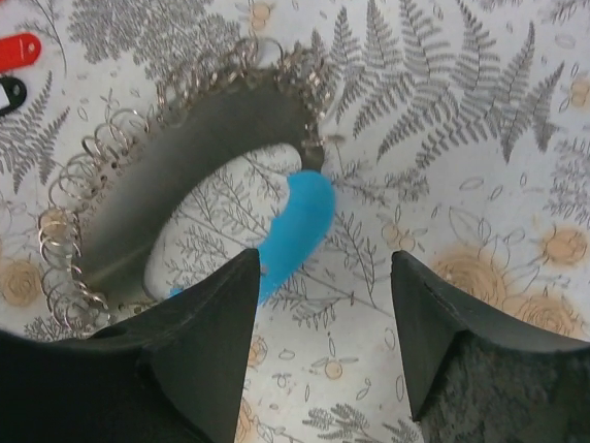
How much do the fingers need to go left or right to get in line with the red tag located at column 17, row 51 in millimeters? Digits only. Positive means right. -195
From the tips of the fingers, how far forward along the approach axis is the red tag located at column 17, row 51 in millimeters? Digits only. 156
